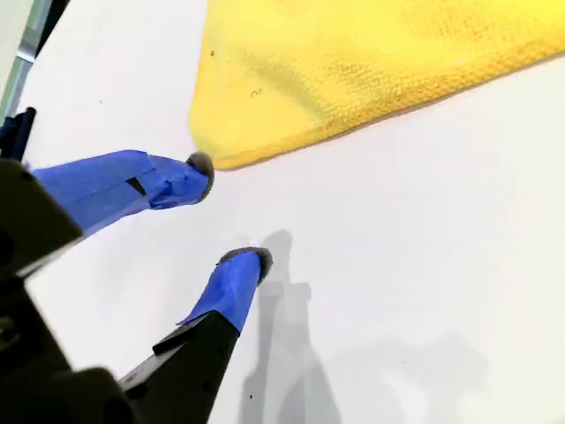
Q1. Order the spot at [488, 408] and the spot at [383, 68] by distance to the camera: which is closest?
A1. spot at [488, 408]

Q2. Depth of the spot at [443, 17] from the viewer, in cm? Digits only.
A2. 15.1

Q3. From where this photo was taken, how far away is the spot at [525, 328], in cm? Digits only.
A3. 11.8

Q4. If you measured straight from the spot at [525, 328] to the spot at [427, 401] with a ruler, what would you get, in cm? Digits only.
A4. 3.9

Q5. what's the real distance the spot at [339, 150] to the spot at [403, 99]
[cm] Digits only.
A5. 3.4

Q6. Between the spot at [339, 150] and the spot at [427, 401], which is nearer the lens?
A6. spot at [427, 401]

Q7. From the camera, how far is the spot at [403, 99], in cm? Digits only.
A7. 15.9

Q8. Report the point-to-point distance between the spot at [488, 408] and the spot at [383, 68]. [cm] Digits only.
A8. 12.6

